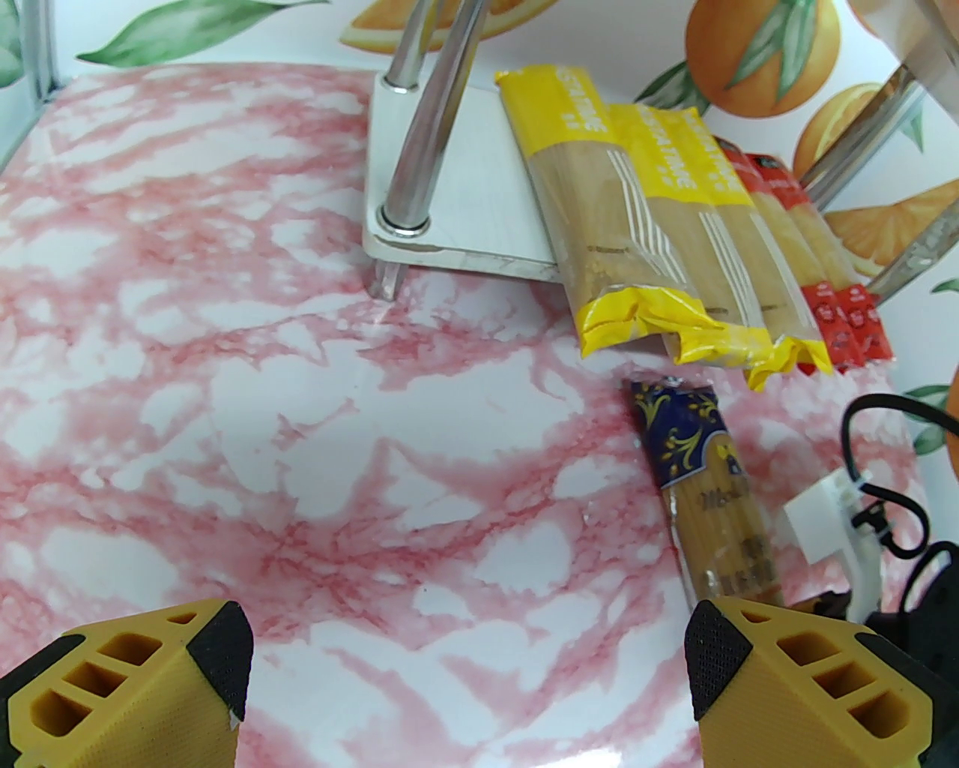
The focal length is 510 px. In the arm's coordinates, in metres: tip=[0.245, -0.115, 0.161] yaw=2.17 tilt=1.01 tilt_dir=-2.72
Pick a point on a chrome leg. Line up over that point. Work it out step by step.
Chrome leg: pixel (419, 151)
Spot straight below the gripper: (352, 634)
Offset right in the picture ≈ -0.001 m
Offset up in the picture ≈ 0.197 m
Picture right, in the arm's axes = (cos(yaw), sin(yaw)) = (cos(2.17), sin(2.17)) = (-0.564, 0.826)
Picture up, in the arm's axes = (-sin(yaw), cos(yaw)) = (-0.826, -0.564)
Move = offset right × picture right + offset up × picture up = -0.001 × (-0.564, 0.826) + 0.197 × (-0.826, -0.564) = (-0.162, -0.112) m
Goal = tip + move = (0.245, -0.115) + (-0.162, -0.112) = (0.083, -0.227) m
Distance to move = √((-0.162)² + (-0.112)²) = 0.197 m
Lined up to begin with (within 0.02 m)? 0.197 ≥ 0.02, so no
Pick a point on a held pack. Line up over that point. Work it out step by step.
Held pack: pixel (705, 464)
Spot straight below the gripper: (352, 634)
Offset right in the picture ≈ 0.216 m
Offset up in the picture ≈ 0.096 m
Picture right, in the arm's axes = (cos(yaw), sin(yaw)) = (cos(2.17), sin(2.17)) = (-0.564, 0.826)
Picture up, in the arm's axes = (-sin(yaw), cos(yaw)) = (-0.826, -0.564)
Move = offset right × picture right + offset up × picture up = 0.216 × (-0.564, 0.826) + 0.096 × (-0.826, -0.564) = (-0.201, 0.124) m
Goal = tip + move = (0.245, -0.115) + (-0.201, 0.124) = (0.044, 0.009) m
Distance to move = √((-0.201)² + 0.124²) = 0.236 m
Lined up to begin with (within 0.02 m)? 0.236 ≥ 0.02, so no
